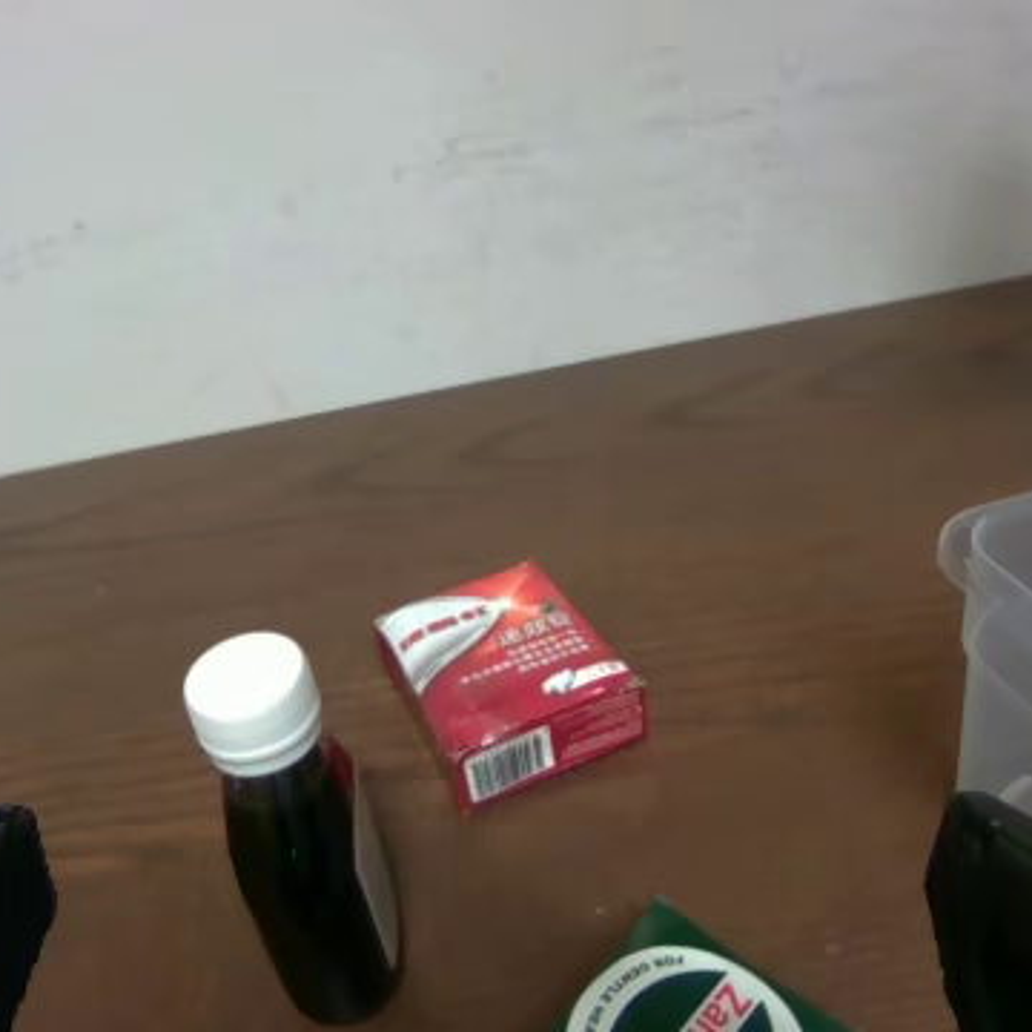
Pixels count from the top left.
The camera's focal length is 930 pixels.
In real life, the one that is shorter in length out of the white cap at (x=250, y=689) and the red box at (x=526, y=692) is the white cap.
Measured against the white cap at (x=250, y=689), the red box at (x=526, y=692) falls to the right in the image.
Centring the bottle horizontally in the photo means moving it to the right.
